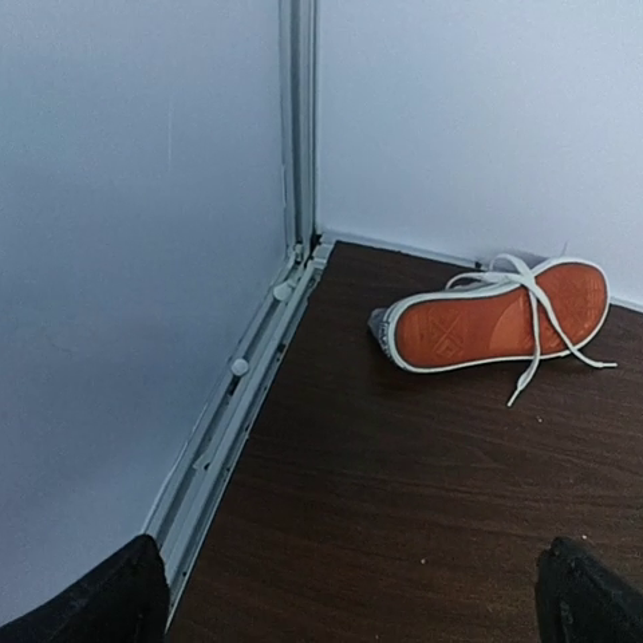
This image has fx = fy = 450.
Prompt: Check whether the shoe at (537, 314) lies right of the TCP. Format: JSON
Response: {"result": true}

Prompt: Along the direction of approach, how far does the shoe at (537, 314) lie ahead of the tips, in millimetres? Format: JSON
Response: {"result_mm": 293}

